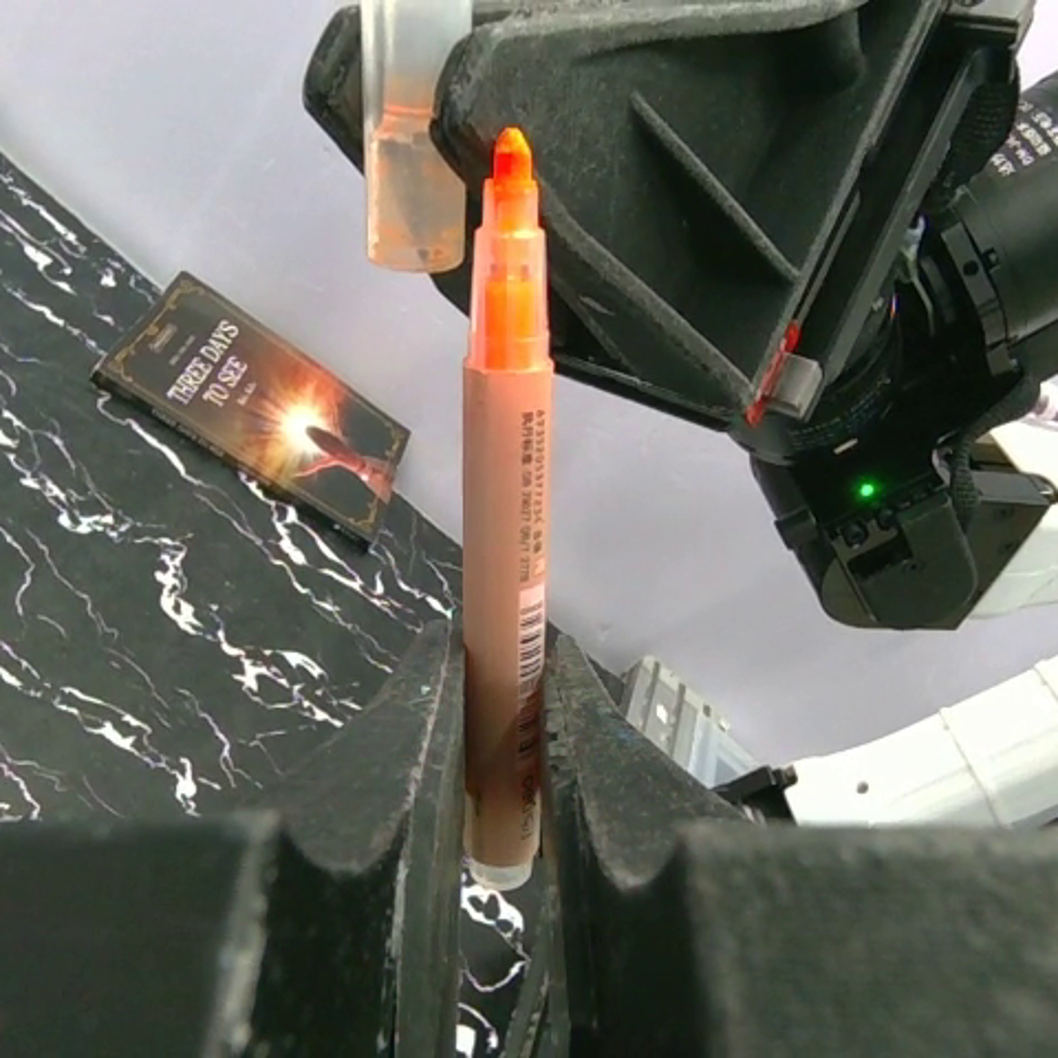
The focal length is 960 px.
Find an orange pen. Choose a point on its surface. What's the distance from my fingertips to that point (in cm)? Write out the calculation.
Where the fingertips would meet: at (503, 658), depth ~ 14.9 cm
Orange pen: at (510, 358), depth ~ 10.9 cm
Forward = object depth - fingertip depth = 10.9 - 14.9 = -4.0 cm
Right of the fingertips ~ 0.1 cm
Down from the fingertips ~ -3.9 cm
Distance = sqrt(forward**2 + right**2 + down**2) = sqrt((-4.0)**2 + 0.1**2 + (-3.9)**2) = 5.6 cm
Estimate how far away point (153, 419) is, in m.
0.602
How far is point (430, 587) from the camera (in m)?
0.676
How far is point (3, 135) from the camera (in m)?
0.747
